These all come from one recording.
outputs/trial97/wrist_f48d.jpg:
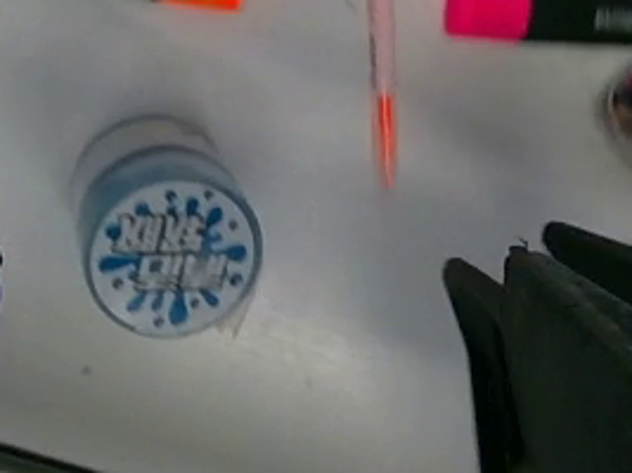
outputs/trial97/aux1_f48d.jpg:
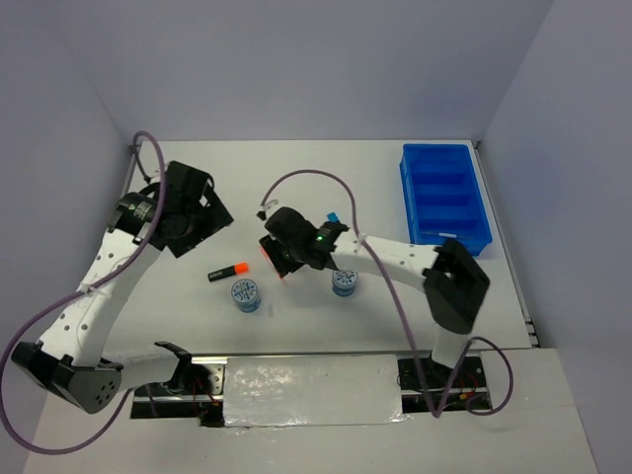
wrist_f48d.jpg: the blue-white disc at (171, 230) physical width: 61mm.
